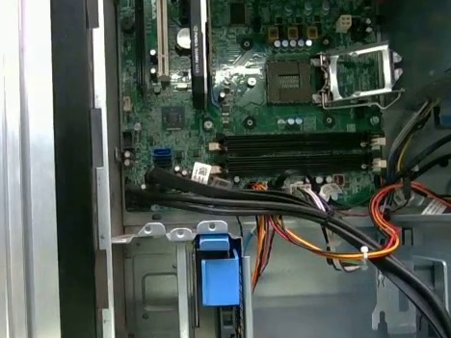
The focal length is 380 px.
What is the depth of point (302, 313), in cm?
37.1
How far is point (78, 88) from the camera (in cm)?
19.8
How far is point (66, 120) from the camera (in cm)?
19.8
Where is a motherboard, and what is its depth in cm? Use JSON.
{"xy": [246, 77], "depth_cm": 35.6}
